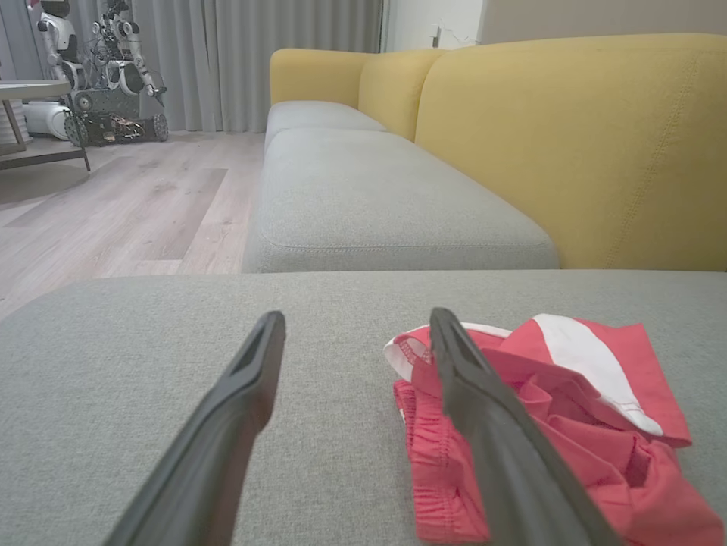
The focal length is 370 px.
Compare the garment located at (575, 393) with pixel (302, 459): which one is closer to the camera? The garment located at (575, 393)
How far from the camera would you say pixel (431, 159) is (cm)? 108.9 centimeters
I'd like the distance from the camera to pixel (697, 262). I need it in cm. 65.3 centimeters
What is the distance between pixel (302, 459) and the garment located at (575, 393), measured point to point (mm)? 151 millimeters
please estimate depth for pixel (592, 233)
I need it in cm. 66.5 centimeters
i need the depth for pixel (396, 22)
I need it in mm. 2763 millimeters
